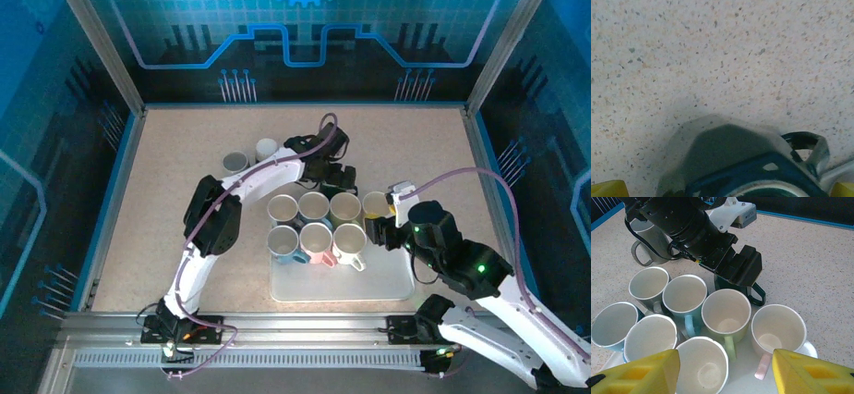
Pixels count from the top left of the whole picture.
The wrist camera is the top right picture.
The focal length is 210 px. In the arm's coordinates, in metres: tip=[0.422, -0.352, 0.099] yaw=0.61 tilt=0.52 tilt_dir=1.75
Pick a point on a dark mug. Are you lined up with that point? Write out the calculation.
Dark mug: at (741, 170)
Where the gripper would land: (728, 192)
Error right in the picture ≈ -0.002 m
Error up in the picture ≈ 0.017 m
Picture right, in the arm's axes = (cos(yaw), sin(yaw)) = (cos(0.61), sin(0.61)) = (0.820, 0.573)
Picture up, in the arm's axes = (-sin(yaw), cos(yaw)) = (-0.573, 0.820)
Move = error right × picture right + error up × picture up = -0.002 × (0.820, 0.573) + 0.017 × (-0.573, 0.820) = (-0.011, 0.013) m
New position = tip + move = (0.422, -0.352) + (-0.011, 0.013) = (0.411, -0.339) m
Length of the move = √((-0.011)² + 0.013²) = 0.017 m
Lined up (within 0.02 m)? 0.017 < 0.02, so yes
